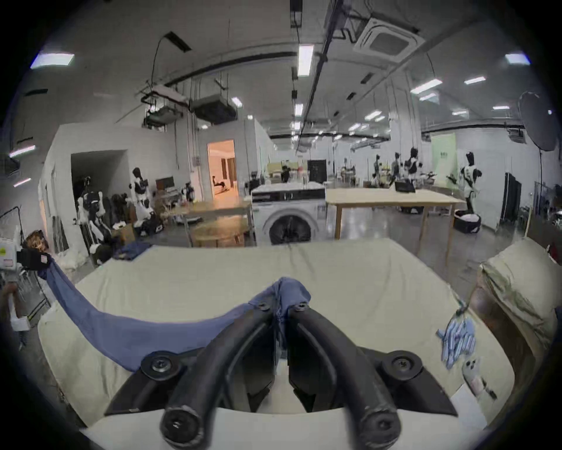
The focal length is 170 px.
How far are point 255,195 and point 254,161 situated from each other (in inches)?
202.26

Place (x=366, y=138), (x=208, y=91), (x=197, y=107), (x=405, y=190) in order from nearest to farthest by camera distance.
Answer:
1. (x=405, y=190)
2. (x=197, y=107)
3. (x=208, y=91)
4. (x=366, y=138)

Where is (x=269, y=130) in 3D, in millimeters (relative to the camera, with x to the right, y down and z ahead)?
(-569, -4561, 7176)

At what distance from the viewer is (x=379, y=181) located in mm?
5507

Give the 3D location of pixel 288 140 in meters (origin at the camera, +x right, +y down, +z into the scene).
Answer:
(0.368, -4.009, 7.244)

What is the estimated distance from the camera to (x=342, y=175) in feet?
24.237

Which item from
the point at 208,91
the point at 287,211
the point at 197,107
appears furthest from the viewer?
the point at 208,91

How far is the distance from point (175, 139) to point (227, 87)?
132.05 inches

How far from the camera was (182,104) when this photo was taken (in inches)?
152.78

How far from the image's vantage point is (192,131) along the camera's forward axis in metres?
5.063

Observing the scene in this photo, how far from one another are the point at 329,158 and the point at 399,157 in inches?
147.01

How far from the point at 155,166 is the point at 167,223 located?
2241mm

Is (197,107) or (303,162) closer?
(197,107)

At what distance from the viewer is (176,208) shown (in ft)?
5.357

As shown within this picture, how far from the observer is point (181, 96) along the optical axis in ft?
10.005

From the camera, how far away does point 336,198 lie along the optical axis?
4.365ft

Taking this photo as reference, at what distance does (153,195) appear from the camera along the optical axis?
4.251 m

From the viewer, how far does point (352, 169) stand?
7.218 meters

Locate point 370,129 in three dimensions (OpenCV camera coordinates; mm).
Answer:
(4317, -4607, 6438)

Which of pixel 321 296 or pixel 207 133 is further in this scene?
pixel 207 133

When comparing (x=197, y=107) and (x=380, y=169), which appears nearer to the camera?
(x=197, y=107)

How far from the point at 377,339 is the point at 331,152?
8.073 metres

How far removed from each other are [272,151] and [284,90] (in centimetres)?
308.9
